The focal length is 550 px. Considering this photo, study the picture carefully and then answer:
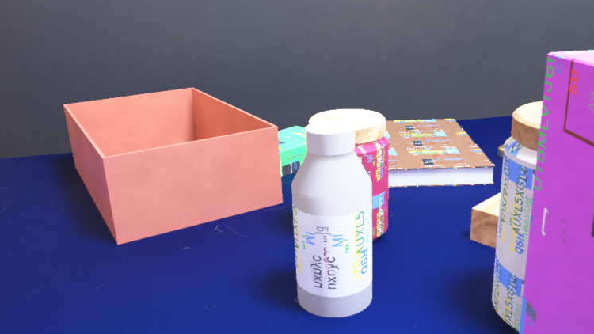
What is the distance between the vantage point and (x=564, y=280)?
231 millimetres

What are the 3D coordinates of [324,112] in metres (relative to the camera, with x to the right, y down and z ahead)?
(0.022, -0.044, 0.448)

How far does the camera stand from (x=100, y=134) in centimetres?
66.8

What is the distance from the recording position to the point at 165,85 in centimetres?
93.7

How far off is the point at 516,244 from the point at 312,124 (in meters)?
0.14

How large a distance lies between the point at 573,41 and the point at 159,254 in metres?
0.91

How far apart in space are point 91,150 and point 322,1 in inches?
22.02

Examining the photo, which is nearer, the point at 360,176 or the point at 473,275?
the point at 360,176

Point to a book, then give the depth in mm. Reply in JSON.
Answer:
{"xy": [434, 155], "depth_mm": 580}

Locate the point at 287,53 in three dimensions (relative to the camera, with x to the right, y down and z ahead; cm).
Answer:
(-1.7, -19.5, 94.9)

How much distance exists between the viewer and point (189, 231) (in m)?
0.48

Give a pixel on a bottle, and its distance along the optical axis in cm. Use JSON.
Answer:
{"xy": [333, 223], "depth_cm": 32.5}

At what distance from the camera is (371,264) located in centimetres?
35.2

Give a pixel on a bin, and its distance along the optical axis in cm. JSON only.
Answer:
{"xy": [176, 171], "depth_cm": 46.9}

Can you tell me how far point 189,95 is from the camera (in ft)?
2.32

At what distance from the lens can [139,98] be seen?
67.9 cm

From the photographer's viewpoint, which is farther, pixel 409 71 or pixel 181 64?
pixel 409 71

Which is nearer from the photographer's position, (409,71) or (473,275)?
(473,275)

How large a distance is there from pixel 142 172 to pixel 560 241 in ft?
1.08

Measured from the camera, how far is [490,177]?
546mm
